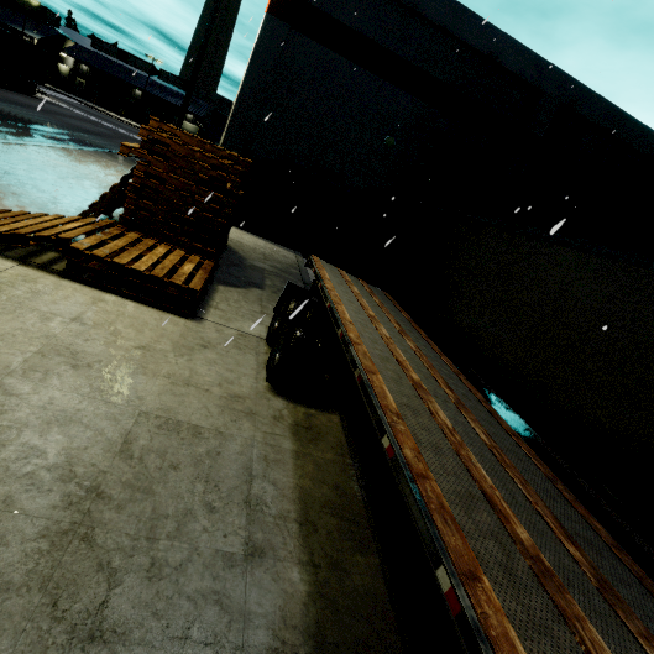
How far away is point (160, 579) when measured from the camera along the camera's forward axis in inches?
112

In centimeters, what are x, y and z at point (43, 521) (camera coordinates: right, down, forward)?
(-196, 134, 287)

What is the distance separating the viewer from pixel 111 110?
207 ft

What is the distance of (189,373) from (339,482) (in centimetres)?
232

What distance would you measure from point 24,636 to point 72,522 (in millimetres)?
723

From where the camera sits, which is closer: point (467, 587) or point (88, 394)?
point (467, 587)

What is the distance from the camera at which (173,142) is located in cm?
733

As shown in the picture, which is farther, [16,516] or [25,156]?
[25,156]

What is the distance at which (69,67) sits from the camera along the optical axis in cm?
6737

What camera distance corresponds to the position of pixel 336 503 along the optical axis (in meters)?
4.21

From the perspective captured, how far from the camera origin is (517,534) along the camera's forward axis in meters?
2.54

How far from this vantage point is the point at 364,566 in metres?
3.65

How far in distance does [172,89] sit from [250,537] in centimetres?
8627

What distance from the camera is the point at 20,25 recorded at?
188 ft

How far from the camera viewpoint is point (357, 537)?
3.93 metres

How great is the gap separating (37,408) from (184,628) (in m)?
2.34

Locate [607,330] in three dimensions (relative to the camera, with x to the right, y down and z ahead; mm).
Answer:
(3763, 40, 5237)

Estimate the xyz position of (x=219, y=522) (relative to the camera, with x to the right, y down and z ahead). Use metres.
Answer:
(-0.89, 1.62, 3.44)

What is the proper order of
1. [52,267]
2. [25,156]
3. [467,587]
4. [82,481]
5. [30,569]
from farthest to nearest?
[25,156], [52,267], [82,481], [30,569], [467,587]

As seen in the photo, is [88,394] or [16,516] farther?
[88,394]

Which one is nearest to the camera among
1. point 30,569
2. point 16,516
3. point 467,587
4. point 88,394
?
point 467,587

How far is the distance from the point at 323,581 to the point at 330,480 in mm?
1204

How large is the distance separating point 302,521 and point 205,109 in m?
82.8
